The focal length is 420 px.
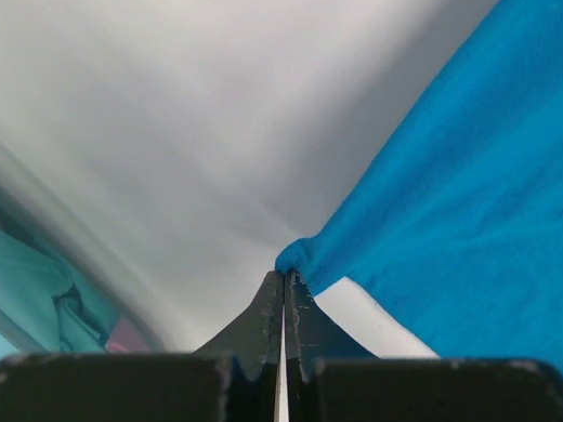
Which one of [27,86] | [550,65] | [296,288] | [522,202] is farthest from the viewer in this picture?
[27,86]

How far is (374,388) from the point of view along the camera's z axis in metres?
0.032

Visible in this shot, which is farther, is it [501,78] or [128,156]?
[128,156]

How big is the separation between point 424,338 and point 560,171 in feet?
0.320

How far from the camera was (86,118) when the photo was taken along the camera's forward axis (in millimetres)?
198

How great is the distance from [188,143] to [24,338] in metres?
0.103

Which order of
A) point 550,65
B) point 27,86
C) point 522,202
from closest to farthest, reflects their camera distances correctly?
point 550,65, point 522,202, point 27,86

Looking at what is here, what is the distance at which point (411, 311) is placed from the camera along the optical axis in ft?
0.667

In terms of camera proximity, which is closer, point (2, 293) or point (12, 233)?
point (2, 293)

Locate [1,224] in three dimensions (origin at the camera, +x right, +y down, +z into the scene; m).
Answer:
(-0.140, 0.007, 0.211)

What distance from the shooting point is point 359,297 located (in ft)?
0.674

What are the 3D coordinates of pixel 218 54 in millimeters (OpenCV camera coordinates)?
(-26, -64, 176)

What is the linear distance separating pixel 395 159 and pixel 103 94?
131mm

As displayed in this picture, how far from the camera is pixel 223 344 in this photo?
0.275 ft

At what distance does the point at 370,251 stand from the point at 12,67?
0.183 metres

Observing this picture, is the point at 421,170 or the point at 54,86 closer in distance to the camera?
the point at 421,170

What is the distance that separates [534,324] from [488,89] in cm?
11.3

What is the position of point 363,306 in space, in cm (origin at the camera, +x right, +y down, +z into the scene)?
(4.1, 4.8, 20.7)

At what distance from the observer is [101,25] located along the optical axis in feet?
0.594

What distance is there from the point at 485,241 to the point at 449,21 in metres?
0.093

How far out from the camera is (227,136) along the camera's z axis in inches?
7.41

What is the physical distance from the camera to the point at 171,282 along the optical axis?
22.4 cm

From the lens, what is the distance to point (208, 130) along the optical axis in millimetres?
189
